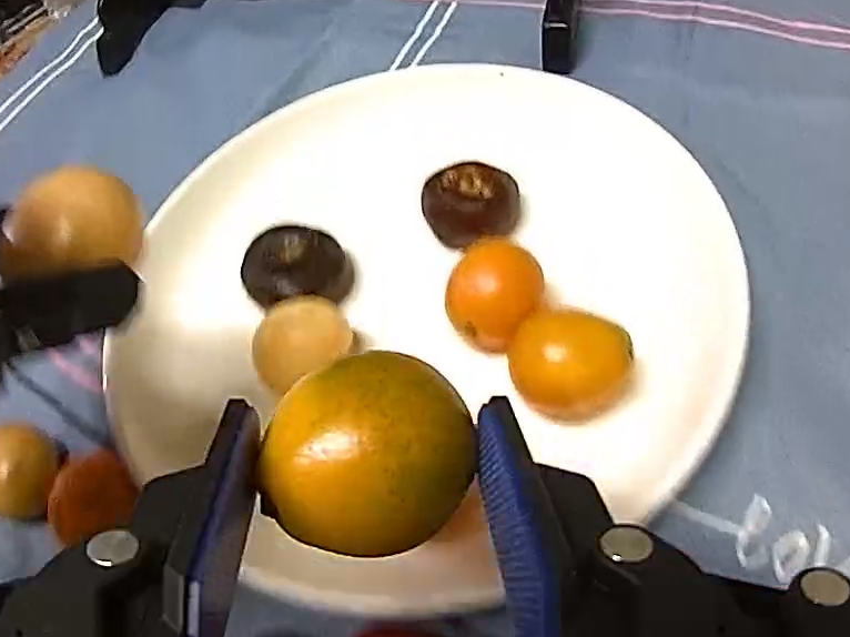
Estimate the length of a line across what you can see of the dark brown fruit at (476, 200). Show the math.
Actual span ≈ 4.2 cm
Endpoints: (425, 218), (518, 187)
Span in pixels = √((518 - 425)² + (218 - 187)²) = 98 px
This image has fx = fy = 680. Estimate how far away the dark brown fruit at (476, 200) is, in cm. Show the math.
Depth = focal length · actual span / span in pixels = 680 · 4.2 / 98 = 29.1 cm
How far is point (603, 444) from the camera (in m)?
0.219
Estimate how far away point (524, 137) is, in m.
0.313
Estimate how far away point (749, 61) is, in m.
0.322
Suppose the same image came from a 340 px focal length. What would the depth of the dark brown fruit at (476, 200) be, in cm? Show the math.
Depth = focal length · actual span / span in pixels = 340 · 4.2 / 98 = 14.6 cm
